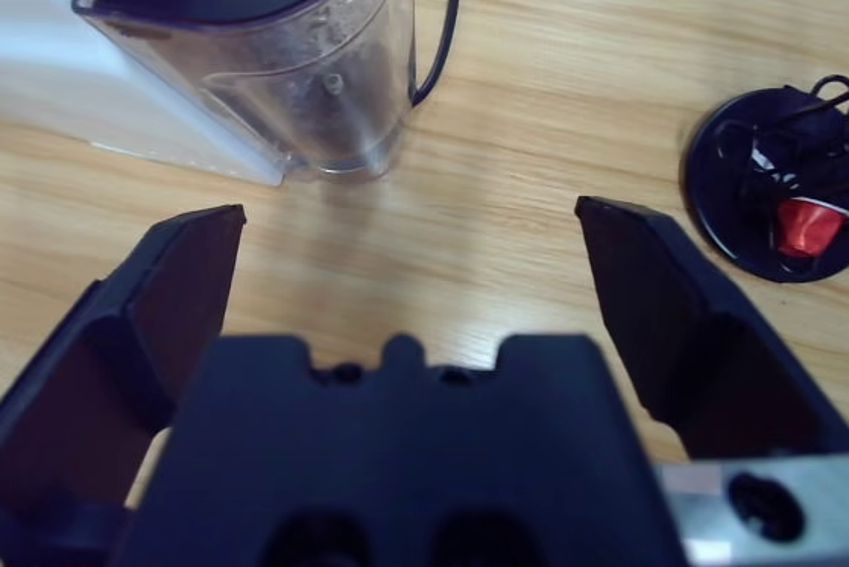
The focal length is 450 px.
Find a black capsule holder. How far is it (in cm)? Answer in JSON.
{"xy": [784, 186], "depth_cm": 23.7}
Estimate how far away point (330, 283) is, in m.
0.264
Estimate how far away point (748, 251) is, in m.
0.245
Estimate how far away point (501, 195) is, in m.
0.266
